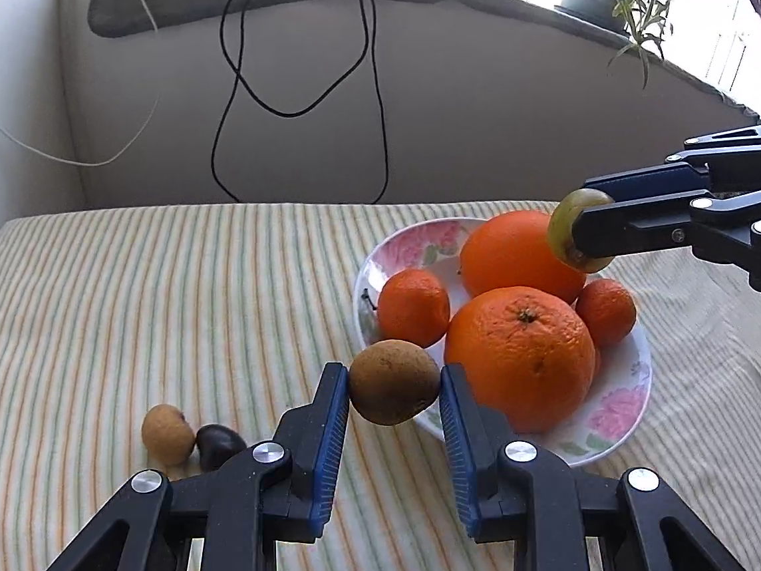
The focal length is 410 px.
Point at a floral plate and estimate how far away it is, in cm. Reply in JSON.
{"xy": [614, 405], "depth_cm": 18.6}
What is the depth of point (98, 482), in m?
0.13
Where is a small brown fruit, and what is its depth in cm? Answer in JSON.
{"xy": [393, 379], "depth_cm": 11.1}
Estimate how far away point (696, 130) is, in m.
0.64
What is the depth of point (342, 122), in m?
0.48
